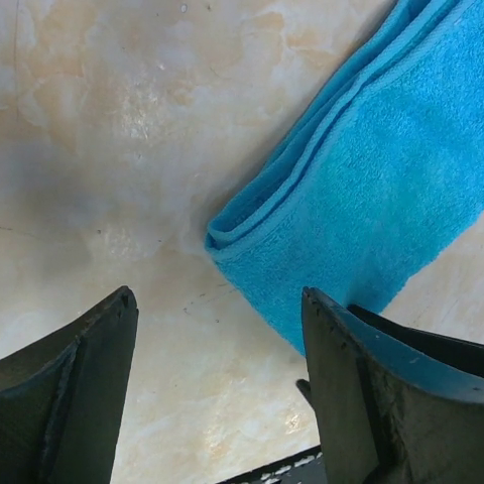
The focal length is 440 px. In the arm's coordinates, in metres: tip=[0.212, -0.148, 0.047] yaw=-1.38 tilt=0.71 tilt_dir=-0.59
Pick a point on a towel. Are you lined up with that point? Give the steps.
Towel: pixel (401, 151)
Spot straight below the gripper: (169, 258)
Gap right in the picture: about 0.116 m
Gap up in the picture: about 0.036 m
Picture right, in the arm's axes = (cos(yaw), sin(yaw)) = (cos(-1.38), sin(-1.38)) = (0.190, -0.982)
Picture up, in the arm's axes = (-sin(yaw), cos(yaw)) = (0.982, 0.190)
Move = gap right * picture right + gap up * picture up = 0.116 * (0.190, -0.982) + 0.036 * (0.982, 0.190) = (0.057, -0.107) m
Goal = tip + move = (0.212, -0.148) + (0.057, -0.107) = (0.269, -0.255) m
Distance to move = sqrt(0.057^2 + (-0.107)^2) = 0.121 m
Lined up (within 0.02 m)? 0.121 >= 0.02, so no
